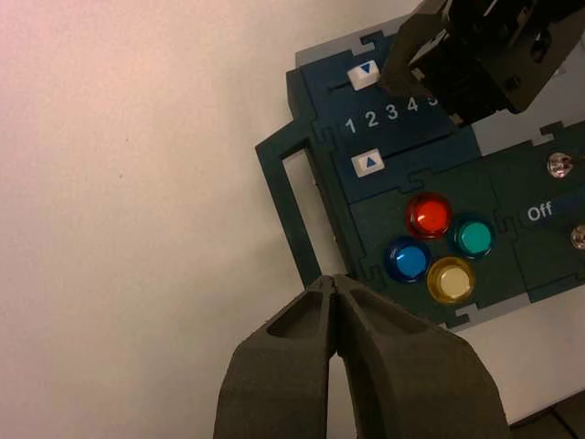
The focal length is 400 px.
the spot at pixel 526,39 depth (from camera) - 0.149 m
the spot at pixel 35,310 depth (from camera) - 0.361 m
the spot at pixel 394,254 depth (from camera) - 0.265 m
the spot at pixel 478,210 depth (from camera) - 0.270 m
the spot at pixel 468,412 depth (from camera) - 0.068 m
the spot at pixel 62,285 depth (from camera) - 0.361 m
